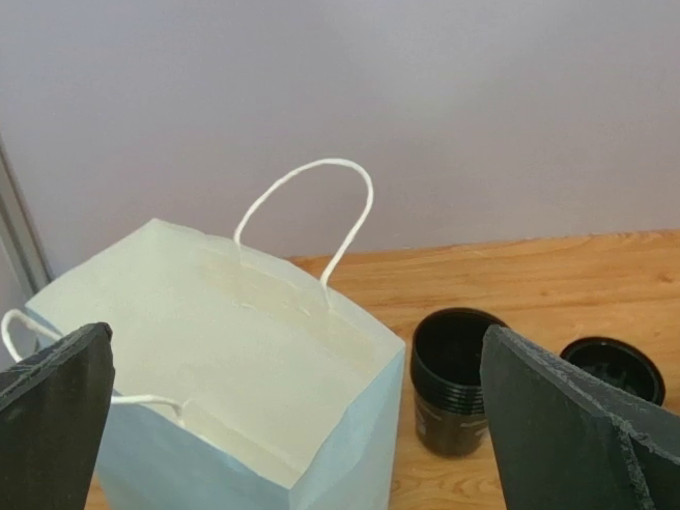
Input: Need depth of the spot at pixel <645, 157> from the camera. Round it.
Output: 81 cm.
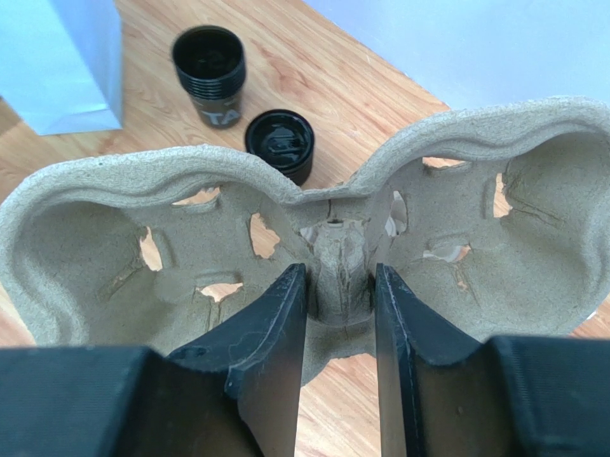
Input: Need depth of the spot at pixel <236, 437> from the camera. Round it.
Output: 6 cm.
